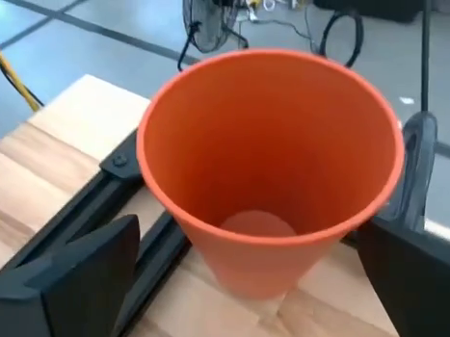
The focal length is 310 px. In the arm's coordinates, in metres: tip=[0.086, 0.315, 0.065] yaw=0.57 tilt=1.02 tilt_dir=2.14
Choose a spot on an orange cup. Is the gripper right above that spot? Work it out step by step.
Orange cup: pixel (273, 173)
Where the gripper would land: (243, 293)
Error right in the picture ≈ 0.013 m
Error up in the picture ≈ 0.039 m
Picture right, in the arm's axes = (cos(yaw), sin(yaw)) = (cos(0.57), sin(0.57)) = (0.842, 0.540)
Picture up, in the arm's axes = (-sin(yaw), cos(yaw)) = (-0.540, 0.842)
Move = error right · picture right + error up · picture up = 0.013 · (0.842, 0.540) + 0.039 · (-0.540, 0.842) = (-0.010, 0.040) m
Goal = tip + move = (0.086, 0.315) + (-0.010, 0.040) = (0.076, 0.355) m
Distance to move = √((-0.010)² + 0.040²) = 0.041 m
Lined up (within 0.02 m)? 0.041 ≥ 0.02, so no
